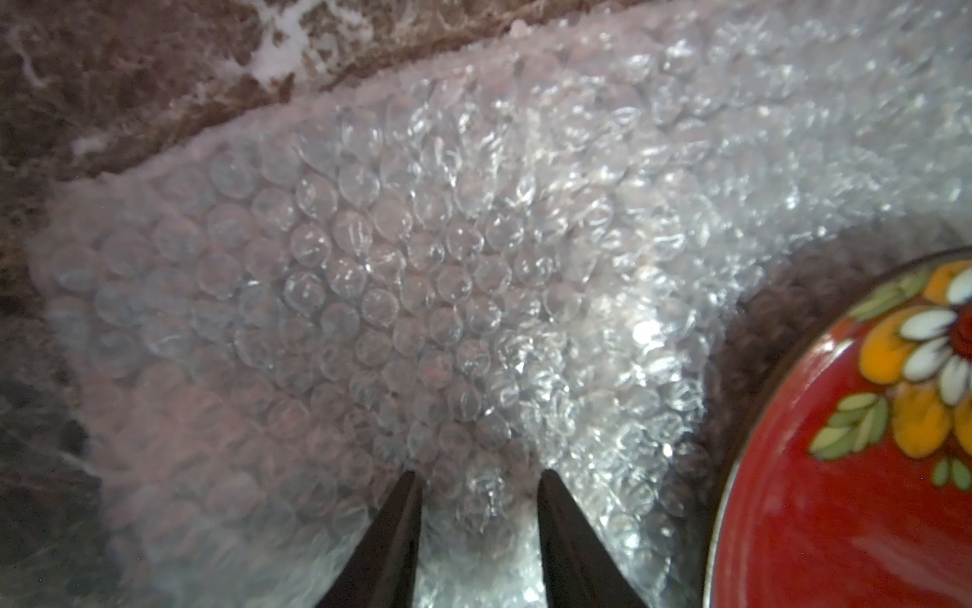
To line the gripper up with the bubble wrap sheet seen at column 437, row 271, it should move 1.2 cm left and 5.0 cm up.
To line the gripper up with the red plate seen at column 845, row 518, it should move 11.1 cm right and 1.5 cm down.
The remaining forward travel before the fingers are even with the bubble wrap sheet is 2.7 cm.
